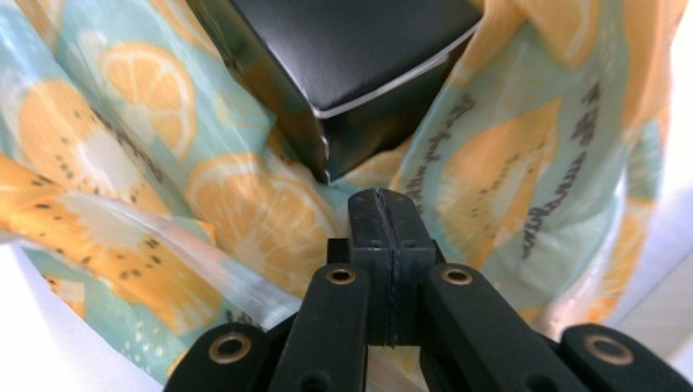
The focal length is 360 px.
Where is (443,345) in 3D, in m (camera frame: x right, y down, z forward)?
(0.019, 0.029, 0.068)

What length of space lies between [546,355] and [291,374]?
0.037 metres

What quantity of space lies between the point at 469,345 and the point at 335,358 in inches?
0.81

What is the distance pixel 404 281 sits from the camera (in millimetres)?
80

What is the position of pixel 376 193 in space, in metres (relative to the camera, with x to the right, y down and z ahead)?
(0.010, -0.001, 0.108)

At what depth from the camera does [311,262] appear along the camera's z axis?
0.103 metres

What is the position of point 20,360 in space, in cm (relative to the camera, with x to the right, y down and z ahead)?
(-9.8, 5.0, 10.7)

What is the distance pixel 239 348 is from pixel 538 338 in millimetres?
48

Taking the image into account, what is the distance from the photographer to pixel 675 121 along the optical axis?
138 mm

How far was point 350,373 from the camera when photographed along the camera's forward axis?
49mm

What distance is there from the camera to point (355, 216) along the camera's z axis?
0.302ft

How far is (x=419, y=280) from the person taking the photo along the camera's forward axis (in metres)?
0.080

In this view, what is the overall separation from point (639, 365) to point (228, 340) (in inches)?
2.50

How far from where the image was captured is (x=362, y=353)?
5.3 cm

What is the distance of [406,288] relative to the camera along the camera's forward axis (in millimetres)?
81

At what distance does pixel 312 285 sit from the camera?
2.76 inches
